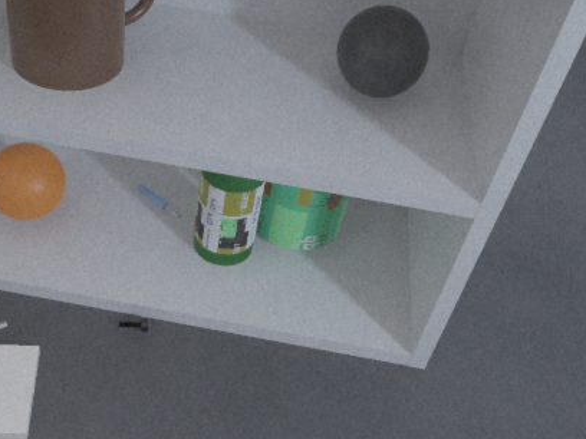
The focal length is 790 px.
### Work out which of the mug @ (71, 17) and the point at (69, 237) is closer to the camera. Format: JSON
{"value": "mug @ (71, 17)"}

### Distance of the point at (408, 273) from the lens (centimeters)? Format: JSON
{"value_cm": 71.6}

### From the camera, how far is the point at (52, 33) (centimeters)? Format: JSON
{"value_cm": 51.7}

